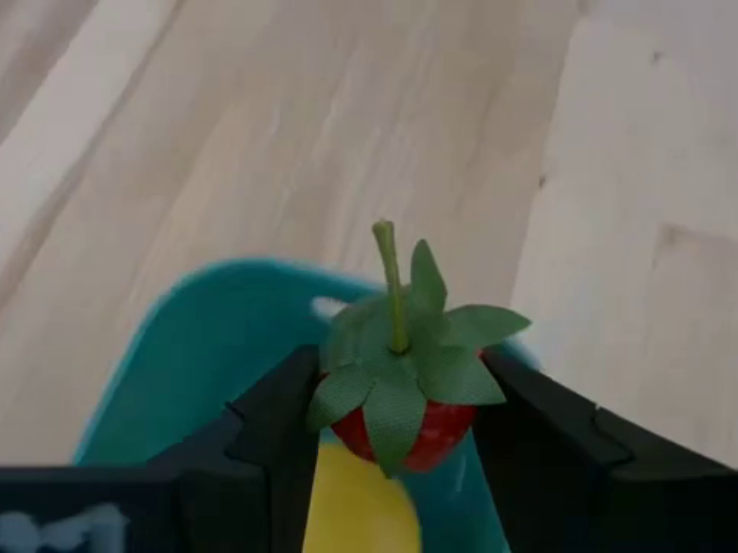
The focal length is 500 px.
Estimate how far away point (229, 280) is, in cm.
13.1
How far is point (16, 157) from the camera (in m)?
0.224
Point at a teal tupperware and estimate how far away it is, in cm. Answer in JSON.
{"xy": [236, 317], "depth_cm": 14.3}
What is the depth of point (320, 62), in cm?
23.1
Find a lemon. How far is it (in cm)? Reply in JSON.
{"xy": [362, 509], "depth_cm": 12.5}
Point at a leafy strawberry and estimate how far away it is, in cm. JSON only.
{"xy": [406, 383], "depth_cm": 8.1}
